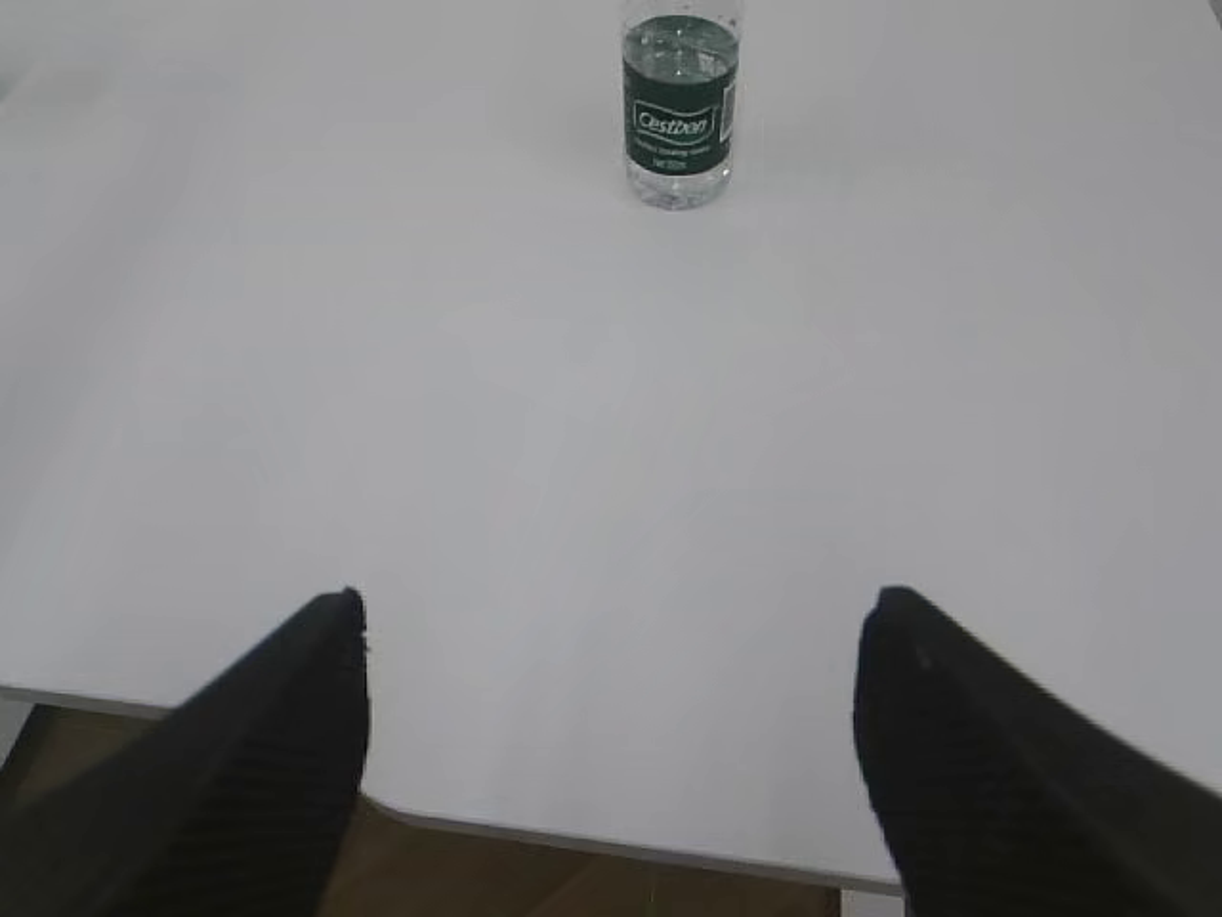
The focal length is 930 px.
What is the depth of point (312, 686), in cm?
9.7
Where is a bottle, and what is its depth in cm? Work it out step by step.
Location: (676, 104)
Opposite edges: (623, 105), (734, 105)
Size in the image = 734 - 623 = 111 px
Real size: about 5.6 cm
Distance = focal length * real size / size in the image = 930 * 5.6 / 111 = 46.9 cm
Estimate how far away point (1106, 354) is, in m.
0.44
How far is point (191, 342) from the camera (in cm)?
46.0
